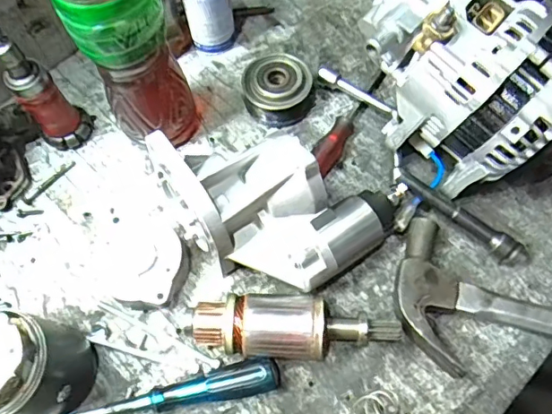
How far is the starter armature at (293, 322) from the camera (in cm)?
42.5
